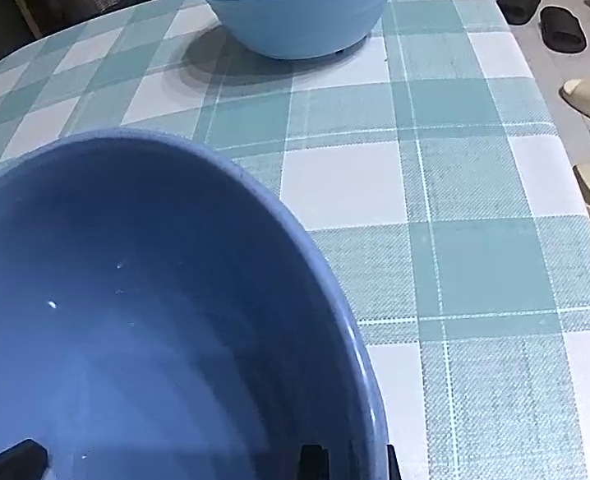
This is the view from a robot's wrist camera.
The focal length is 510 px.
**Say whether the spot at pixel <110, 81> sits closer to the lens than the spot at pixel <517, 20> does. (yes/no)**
yes

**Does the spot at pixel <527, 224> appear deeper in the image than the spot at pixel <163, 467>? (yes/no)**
yes

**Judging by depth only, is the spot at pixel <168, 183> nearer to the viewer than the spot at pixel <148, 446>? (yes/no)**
yes

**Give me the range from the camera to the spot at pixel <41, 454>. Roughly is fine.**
16 centimetres

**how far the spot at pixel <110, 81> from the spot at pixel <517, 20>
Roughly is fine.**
122 centimetres

